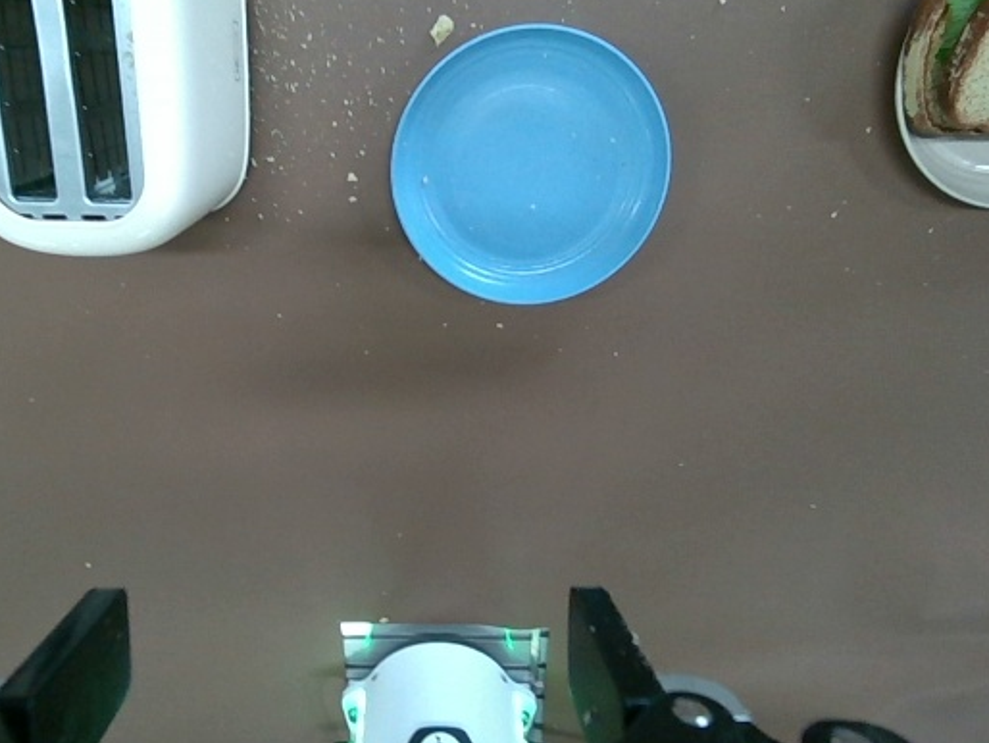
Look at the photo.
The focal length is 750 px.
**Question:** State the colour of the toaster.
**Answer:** white with silver trim

**Question:** Vertical offset of the blue plate at pixel (532, 160) w.r.t. gripper axis, gripper frame. Answer in cm.
**Answer:** up by 14.6

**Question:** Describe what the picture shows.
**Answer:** A gripper is above a brown, crumb-strewn surface with a white toaster, an empty blue plate and part of a sandwich on a white plate.

**Question:** Which way should I jog the tool to line it up with the blue plate at pixel (532, 160), left or right?
**Answer:** right

**Question:** Should the TCP slide left or right to align with the white toaster at pixel (81, 41)?
**Answer:** left

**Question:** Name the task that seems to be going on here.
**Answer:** making or serving sandwiches

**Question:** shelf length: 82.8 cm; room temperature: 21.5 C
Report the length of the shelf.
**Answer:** 82.8 cm

